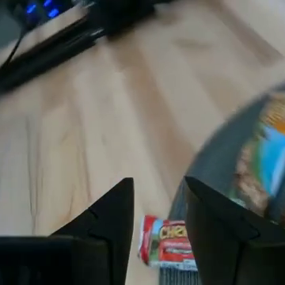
- the tan-and-red bar @ (168, 247) distance from fingertips (inches): 4
